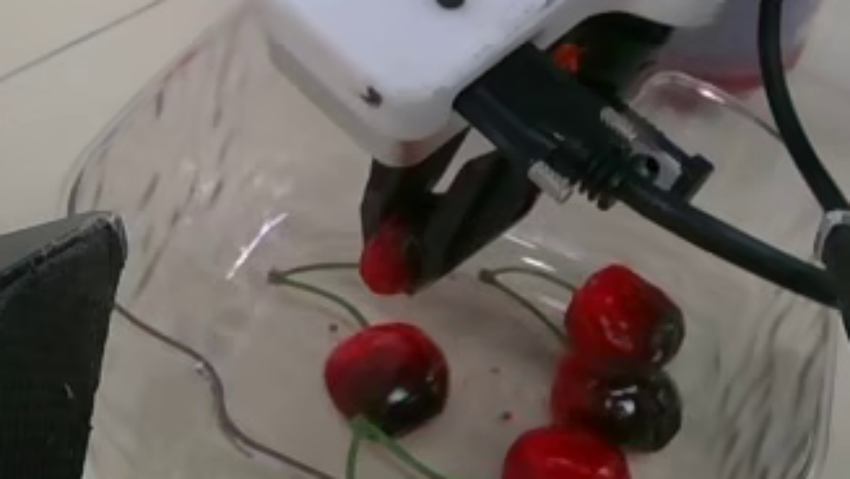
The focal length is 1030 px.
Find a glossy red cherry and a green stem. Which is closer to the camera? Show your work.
Glossy red cherry: at (388, 370), depth ≈ 25.3 cm
Green stem: at (279, 279), depth ≈ 29.4 cm
Depths: 25.3 < 29.4
Closer: glossy red cherry
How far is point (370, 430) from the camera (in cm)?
25.7
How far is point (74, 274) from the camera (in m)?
0.087
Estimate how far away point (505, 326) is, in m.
0.292
